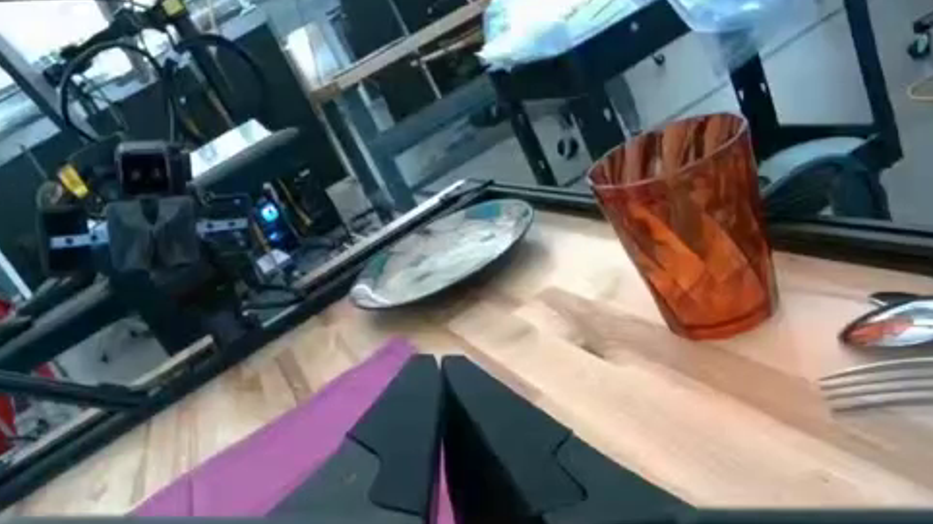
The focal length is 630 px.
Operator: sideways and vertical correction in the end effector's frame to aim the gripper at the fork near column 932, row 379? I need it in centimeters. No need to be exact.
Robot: right 24 centimeters, down 9 centimeters
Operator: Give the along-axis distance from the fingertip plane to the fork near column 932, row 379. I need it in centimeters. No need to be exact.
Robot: 16 centimeters
